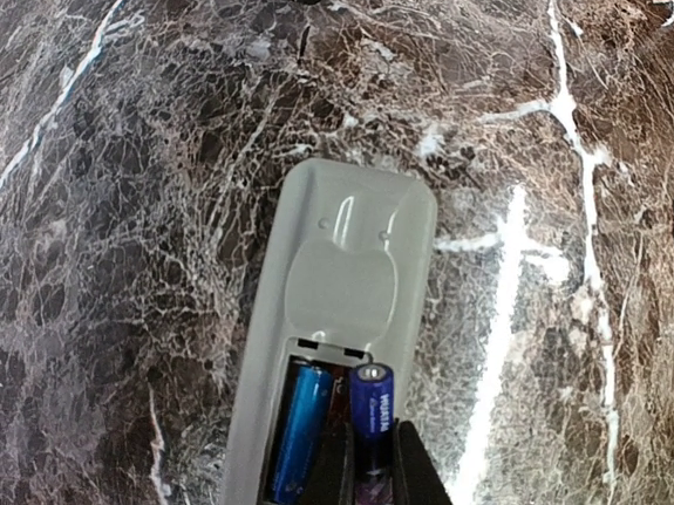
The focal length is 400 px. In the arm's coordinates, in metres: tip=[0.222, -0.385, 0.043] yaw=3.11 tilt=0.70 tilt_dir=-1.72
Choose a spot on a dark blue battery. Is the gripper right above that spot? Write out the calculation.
Dark blue battery: at (370, 381)
Where the gripper would land: (374, 438)
Gap right in the image ≈ -0.002 m
Gap up in the image ≈ 0.016 m
Image right, in the arm's axes = (cos(yaw), sin(yaw)) = (cos(3.11), sin(3.11)) = (-1.000, 0.032)
Image up, in the arm's axes = (-sin(yaw), cos(yaw)) = (-0.032, -1.000)
Move = gap right · image right + gap up · image up = -0.002 · (-1.000, 0.032) + 0.016 · (-0.032, -1.000) = (0.001, -0.016) m
New position = tip + move = (0.222, -0.385) + (0.001, -0.016) = (0.223, -0.401) m
Distance to move = √(0.001² + (-0.016)²) = 0.016 m
Lined up (within 0.02 m)? 0.016 < 0.02, so yes
